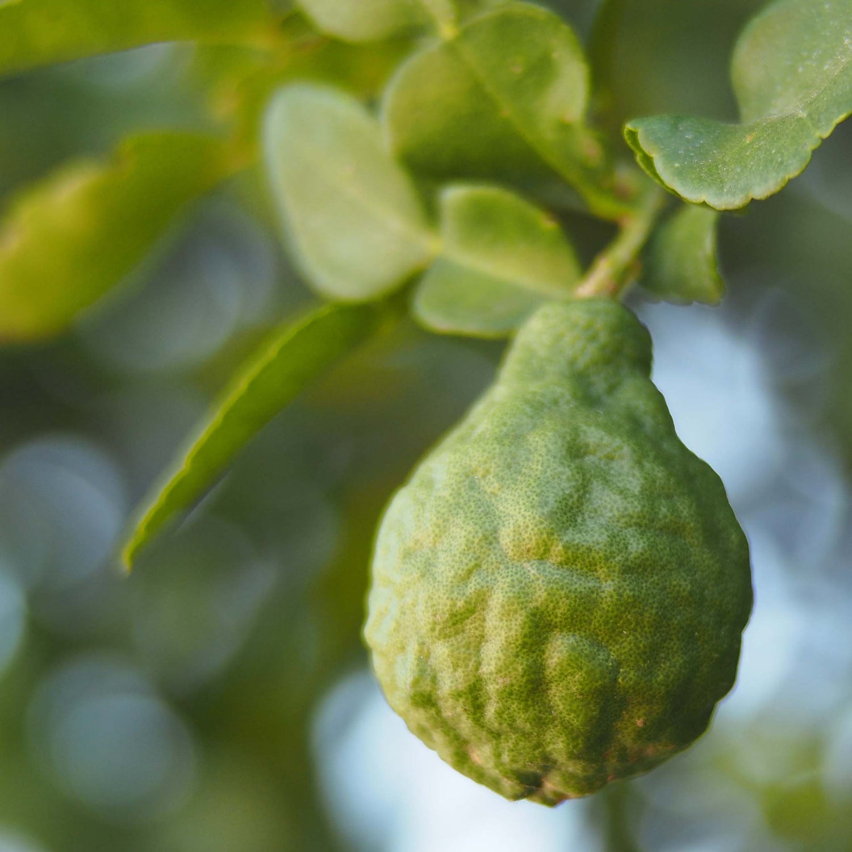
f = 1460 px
- Set the gripper width for the bergamot fruit at (x=560, y=572): how wide is it (cm)? Roughly is fine.
- 5cm
- Give me the longest visible dimension of the glossy leaf at (x=255, y=408). Measure in cm. Roughly is fine.
- 5cm
- Is the glossy leaf at (x=255, y=408) farther from the camera than the bergamot fruit at (x=560, y=572), or is it the other way around?
- the glossy leaf
